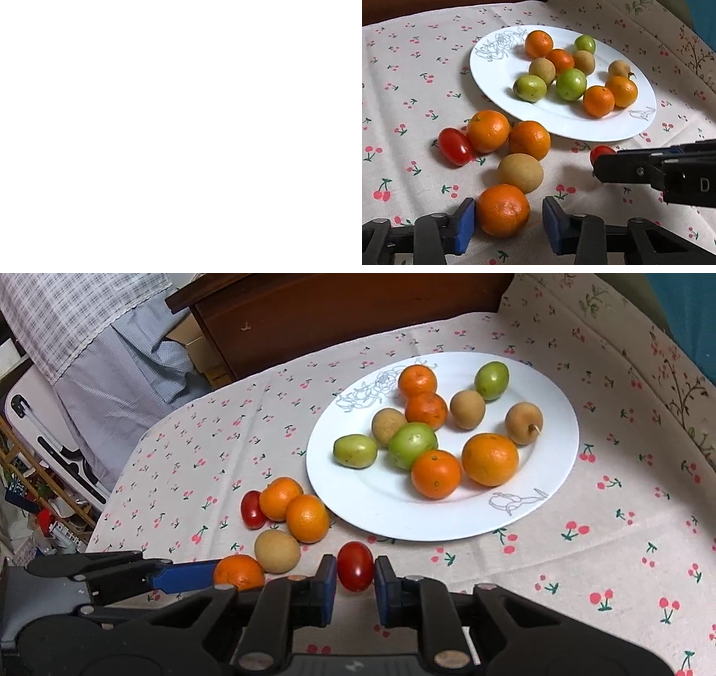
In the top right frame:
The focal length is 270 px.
In the real world, how wide is the cherry tomato near (455, 147)?

3.0 cm

Taking depth into account, what's the distance between the tan round fruit near (520, 172) and the cherry tomato near (455, 147)?

5.0 cm

Depth reading at the tan round fruit near (520, 172)?

17.3 cm

Give the depth of the cherry tomato near (455, 147) relative to the camera.

18.7 cm

